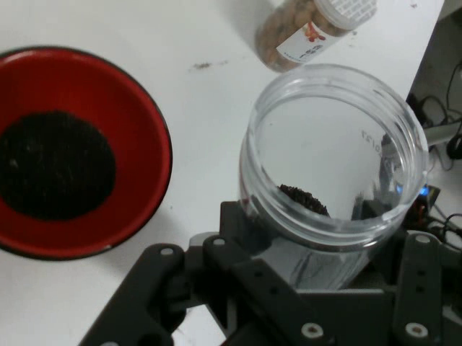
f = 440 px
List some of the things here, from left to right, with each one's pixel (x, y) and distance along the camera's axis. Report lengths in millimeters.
- black granules: [55, 165]; 346 mm
- red bowl: [87, 86]; 350 mm
- jar of nuts: [297, 31]; 418 mm

